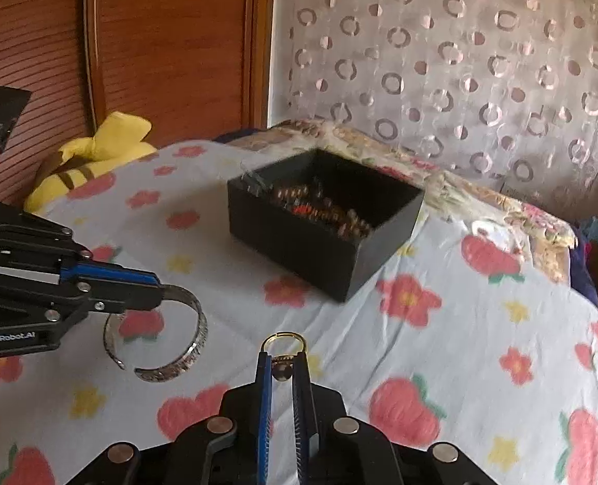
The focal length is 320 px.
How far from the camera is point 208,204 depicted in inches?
13.24

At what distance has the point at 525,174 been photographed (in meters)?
1.607

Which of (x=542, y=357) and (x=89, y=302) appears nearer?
(x=89, y=302)

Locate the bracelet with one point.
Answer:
(189, 352)

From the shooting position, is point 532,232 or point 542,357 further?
point 532,232

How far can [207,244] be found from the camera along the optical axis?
0.279 meters

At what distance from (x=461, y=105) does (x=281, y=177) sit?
1.857 meters

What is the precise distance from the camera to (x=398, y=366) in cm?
19.2

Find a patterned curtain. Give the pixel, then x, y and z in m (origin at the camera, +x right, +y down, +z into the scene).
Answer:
(465, 55), at (0.983, -1.145, 1.471)

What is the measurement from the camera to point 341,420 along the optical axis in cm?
7.5

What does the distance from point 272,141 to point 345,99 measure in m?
1.095

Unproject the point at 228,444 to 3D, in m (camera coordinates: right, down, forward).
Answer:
(-0.018, 0.051, 0.069)

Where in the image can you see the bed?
(319,215)

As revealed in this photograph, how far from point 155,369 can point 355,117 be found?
2159mm

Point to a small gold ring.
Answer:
[282,342]

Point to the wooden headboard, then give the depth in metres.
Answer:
(128,39), 0.713 metres

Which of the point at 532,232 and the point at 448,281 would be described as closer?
the point at 448,281

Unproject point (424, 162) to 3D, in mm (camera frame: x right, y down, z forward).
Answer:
(544, -359, 1295)

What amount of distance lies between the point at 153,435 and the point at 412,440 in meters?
0.148

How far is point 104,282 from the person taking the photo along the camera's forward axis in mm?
144

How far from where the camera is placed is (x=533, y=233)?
928mm

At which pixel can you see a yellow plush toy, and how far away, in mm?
[97,163], 641 mm

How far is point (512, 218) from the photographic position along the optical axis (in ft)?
3.291
